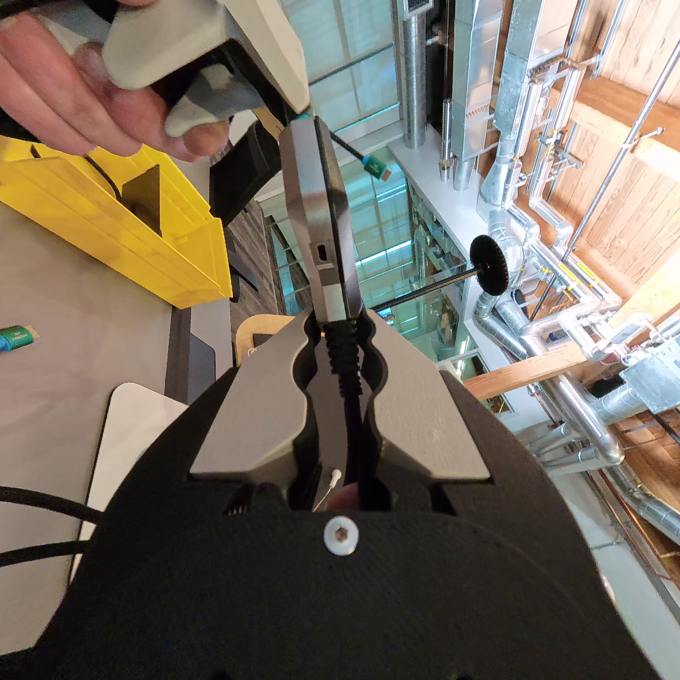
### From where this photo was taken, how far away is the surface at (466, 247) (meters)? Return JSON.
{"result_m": 3.32}

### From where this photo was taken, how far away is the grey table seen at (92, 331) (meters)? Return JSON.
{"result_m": 0.35}

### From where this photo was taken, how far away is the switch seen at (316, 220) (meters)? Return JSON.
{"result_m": 0.09}

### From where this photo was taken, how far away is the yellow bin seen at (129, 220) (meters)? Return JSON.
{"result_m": 0.35}

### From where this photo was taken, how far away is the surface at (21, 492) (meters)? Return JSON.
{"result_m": 0.22}

